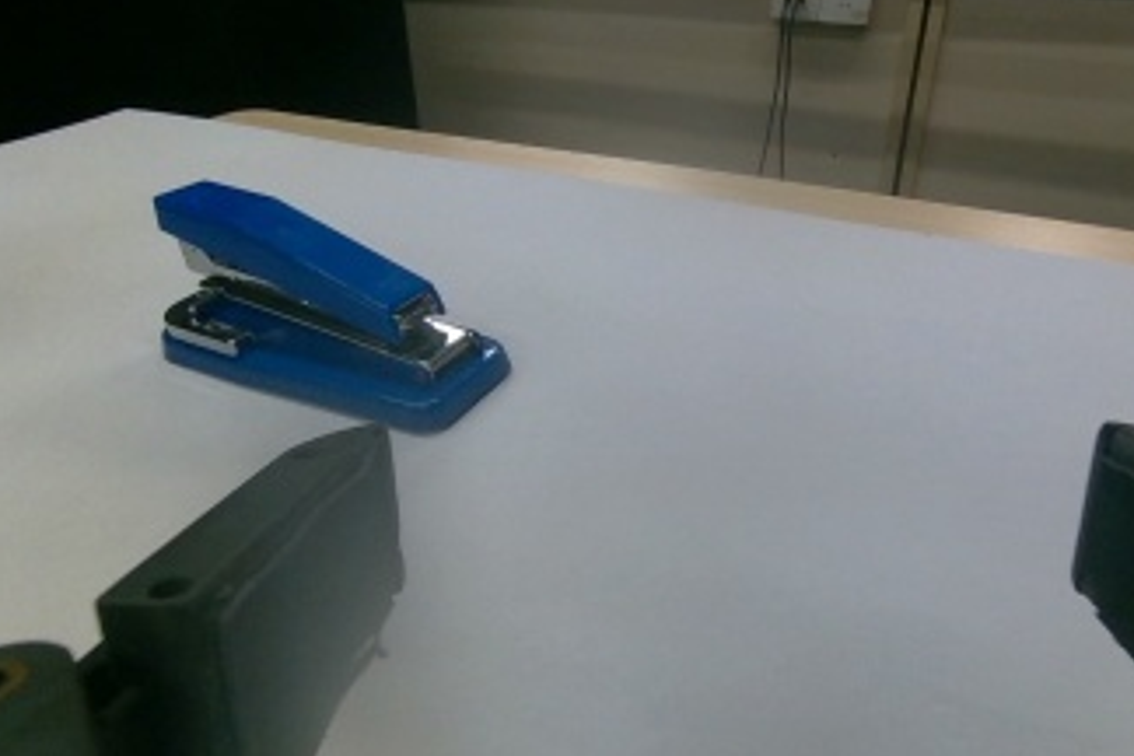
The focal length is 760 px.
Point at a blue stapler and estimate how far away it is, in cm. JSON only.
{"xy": [309, 323], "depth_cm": 26.4}
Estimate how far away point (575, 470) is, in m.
0.23
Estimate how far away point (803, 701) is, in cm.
17.0
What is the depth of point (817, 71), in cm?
138.1
